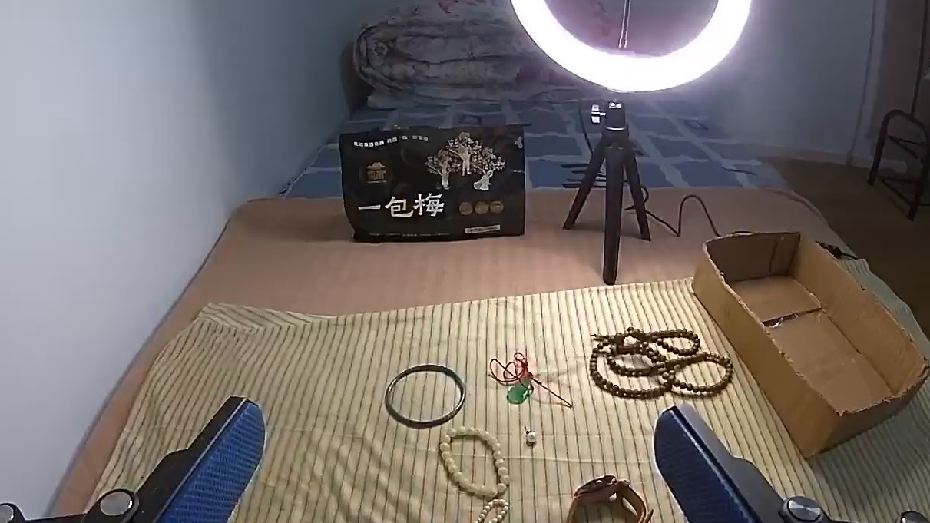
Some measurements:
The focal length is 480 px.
After a horizontal flip of this frame, like a selfie preview, where would the brown leather watch appear: right or left?
1) right
2) left
2
Which half of the picture would contain the brown leather watch, left or right, after a flip that keeps the left and right edges where they are?
1) right
2) left
1
